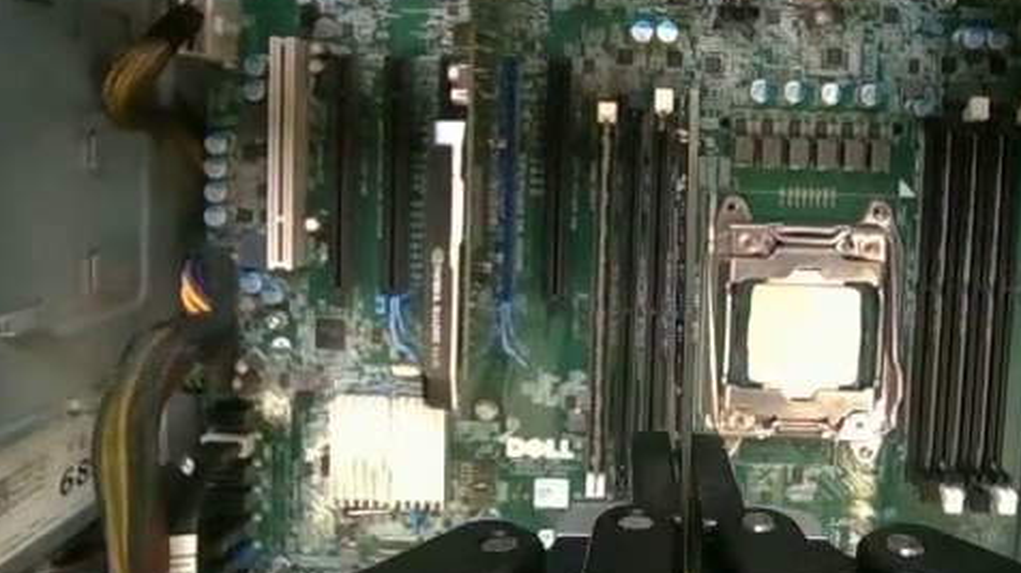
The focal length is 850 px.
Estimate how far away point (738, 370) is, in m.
0.325
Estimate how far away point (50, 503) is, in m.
0.254
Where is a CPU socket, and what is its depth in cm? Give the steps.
Location: (809, 297)
Endpoints: (804, 227), (808, 435)
Span in pixels = sqrt((808 - 804)**2 + (435 - 227)**2) = 208 px
Real span ~ 8.1 cm
Distance from the camera = focal length * real span / span in pixels = 850 * 8.1 / 208 = 33.1 cm
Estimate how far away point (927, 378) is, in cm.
32.8
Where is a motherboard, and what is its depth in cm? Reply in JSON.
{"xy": [545, 207], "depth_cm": 31.9}
